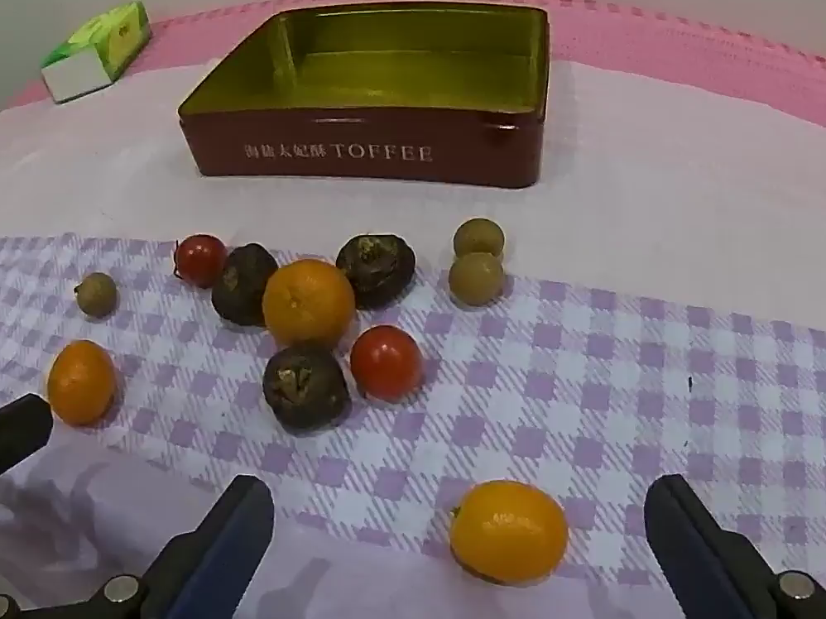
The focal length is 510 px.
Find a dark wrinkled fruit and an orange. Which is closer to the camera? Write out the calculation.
Dark wrinkled fruit: pixel (378, 266), depth ≈ 23.4 cm
Orange: pixel (511, 535), depth ≈ 16.3 cm
Depths: 16.3 < 23.4
Answer: orange
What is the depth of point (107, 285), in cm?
24.2
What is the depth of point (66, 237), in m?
0.286
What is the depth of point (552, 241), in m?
0.269
